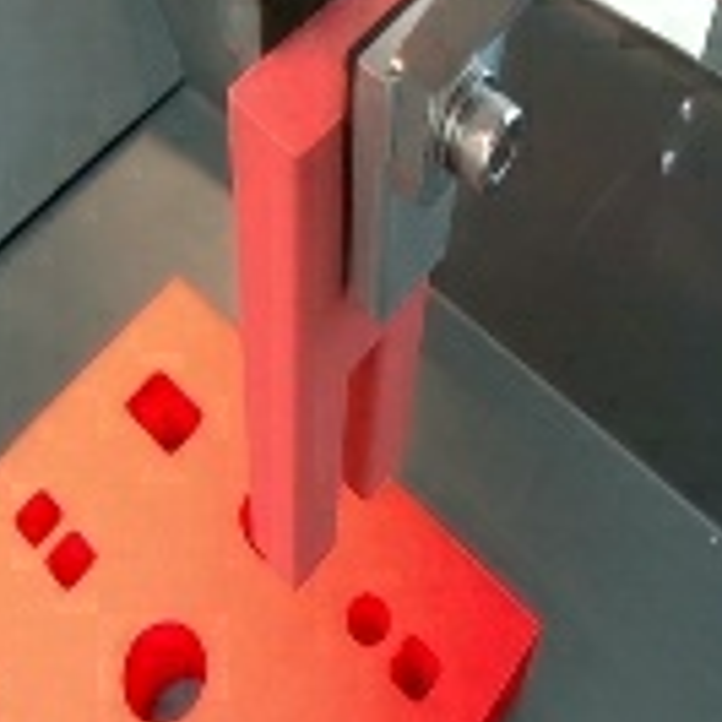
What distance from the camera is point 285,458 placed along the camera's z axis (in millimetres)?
157

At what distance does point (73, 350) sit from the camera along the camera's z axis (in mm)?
484

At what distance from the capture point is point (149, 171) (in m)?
0.55

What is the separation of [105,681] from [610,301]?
273mm

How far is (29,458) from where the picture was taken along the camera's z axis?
394mm

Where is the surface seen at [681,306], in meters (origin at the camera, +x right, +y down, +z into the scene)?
(0.148, -0.019, 0.404)

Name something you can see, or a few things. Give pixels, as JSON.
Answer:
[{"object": "red block", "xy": [171, 708]}]

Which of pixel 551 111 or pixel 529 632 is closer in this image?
pixel 529 632

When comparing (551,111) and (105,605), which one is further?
(551,111)

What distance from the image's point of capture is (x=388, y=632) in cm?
36.8

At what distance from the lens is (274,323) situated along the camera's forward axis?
0.447 ft

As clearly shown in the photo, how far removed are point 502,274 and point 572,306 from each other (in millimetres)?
42

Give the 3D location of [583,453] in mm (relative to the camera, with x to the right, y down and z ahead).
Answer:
(116, 37, 453)

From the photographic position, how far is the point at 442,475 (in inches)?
17.58

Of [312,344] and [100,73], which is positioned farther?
[100,73]

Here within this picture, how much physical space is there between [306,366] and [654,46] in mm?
282

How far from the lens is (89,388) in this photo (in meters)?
0.41

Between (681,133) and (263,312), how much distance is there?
290 millimetres
